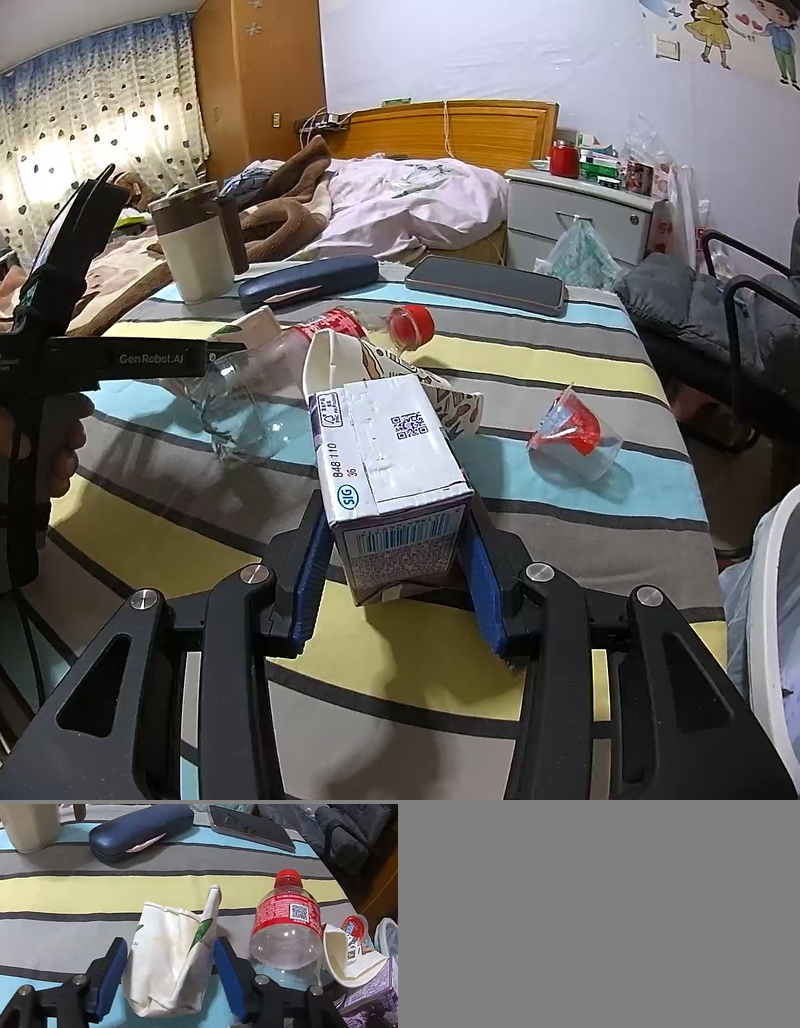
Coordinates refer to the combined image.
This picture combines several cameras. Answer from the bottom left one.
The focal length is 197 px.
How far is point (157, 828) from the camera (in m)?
0.22
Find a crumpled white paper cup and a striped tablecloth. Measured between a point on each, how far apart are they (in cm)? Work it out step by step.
Crumpled white paper cup: at (169, 958), depth ≈ 10.3 cm
Striped tablecloth: at (45, 893), depth ≈ 15.6 cm
Difference across the image ≈ 12.0 cm
Depth difference = 15.6 - 10.3 = 5.3 cm
Straight-line distance = √(difference across the image² + depth difference²) = √(12.0² + 5.3²) = 13.1 cm
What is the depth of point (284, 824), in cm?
52.5
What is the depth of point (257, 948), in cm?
12.6
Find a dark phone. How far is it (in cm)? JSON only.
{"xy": [249, 826], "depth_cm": 29.0}
